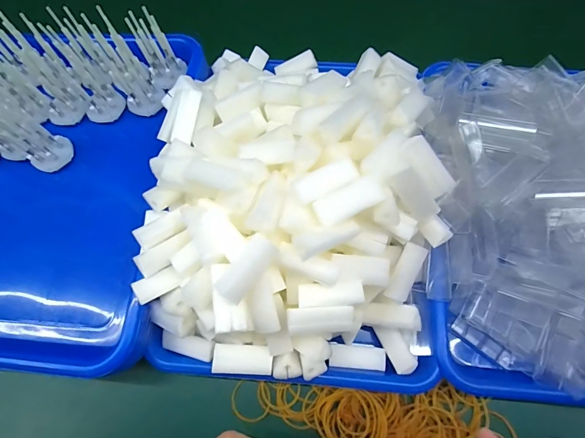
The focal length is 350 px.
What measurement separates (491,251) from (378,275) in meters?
0.106

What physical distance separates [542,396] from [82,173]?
504mm

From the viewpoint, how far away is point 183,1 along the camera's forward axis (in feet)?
4.684

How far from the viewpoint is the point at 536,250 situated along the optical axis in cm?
26.7

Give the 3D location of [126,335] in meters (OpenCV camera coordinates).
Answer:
(-0.123, 0.086, 0.261)

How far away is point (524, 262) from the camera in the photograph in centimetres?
27.2

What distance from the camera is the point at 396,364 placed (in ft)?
0.894

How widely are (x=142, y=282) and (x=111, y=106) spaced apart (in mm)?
203

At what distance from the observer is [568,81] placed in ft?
0.957

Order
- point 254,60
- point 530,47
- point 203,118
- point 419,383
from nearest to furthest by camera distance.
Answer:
1. point 419,383
2. point 203,118
3. point 254,60
4. point 530,47

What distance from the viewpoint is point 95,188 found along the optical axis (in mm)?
439

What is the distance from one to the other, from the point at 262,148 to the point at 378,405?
21.8 centimetres

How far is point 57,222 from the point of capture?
424 mm

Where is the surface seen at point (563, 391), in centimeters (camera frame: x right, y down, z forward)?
(20.3, 12.9, 25.5)

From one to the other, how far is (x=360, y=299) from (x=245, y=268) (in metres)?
0.083

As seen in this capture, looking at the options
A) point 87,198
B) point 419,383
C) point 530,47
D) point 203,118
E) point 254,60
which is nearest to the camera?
point 419,383

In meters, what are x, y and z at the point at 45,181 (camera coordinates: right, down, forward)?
(-0.278, -0.042, 0.397)

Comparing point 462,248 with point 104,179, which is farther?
point 104,179

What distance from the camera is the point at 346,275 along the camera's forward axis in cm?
24.4

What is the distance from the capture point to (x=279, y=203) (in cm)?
23.9

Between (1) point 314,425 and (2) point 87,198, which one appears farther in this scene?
(2) point 87,198

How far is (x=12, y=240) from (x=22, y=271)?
0.038 metres

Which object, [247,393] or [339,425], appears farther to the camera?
[247,393]
